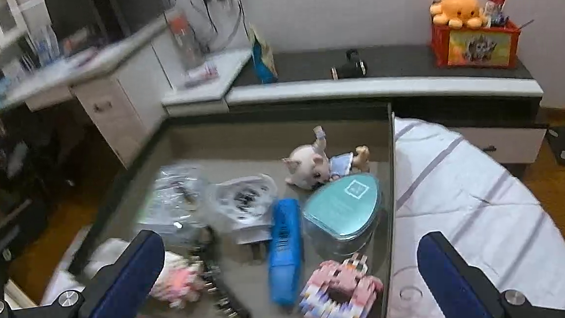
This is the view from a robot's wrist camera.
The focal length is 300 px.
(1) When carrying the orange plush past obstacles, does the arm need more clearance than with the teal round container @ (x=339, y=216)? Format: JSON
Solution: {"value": "yes"}
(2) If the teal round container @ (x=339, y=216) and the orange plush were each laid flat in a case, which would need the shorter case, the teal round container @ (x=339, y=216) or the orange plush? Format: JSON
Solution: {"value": "the teal round container"}
